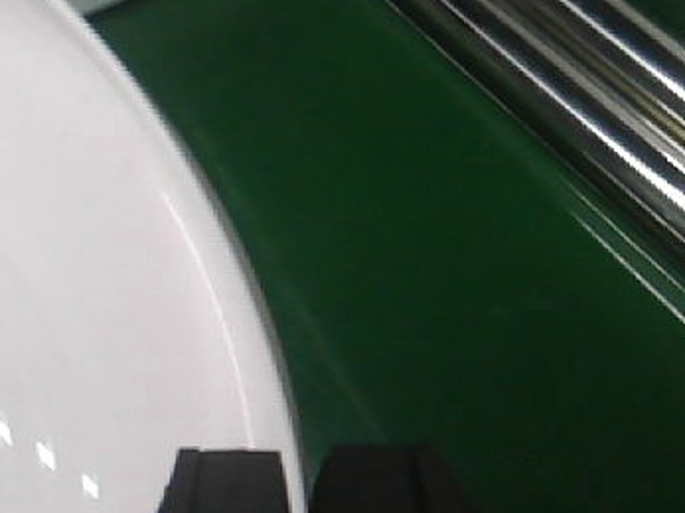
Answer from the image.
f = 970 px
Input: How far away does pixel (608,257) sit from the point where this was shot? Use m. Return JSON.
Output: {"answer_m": 0.388}
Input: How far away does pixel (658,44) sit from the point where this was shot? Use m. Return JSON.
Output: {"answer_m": 0.426}
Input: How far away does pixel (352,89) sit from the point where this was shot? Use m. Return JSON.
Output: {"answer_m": 0.456}
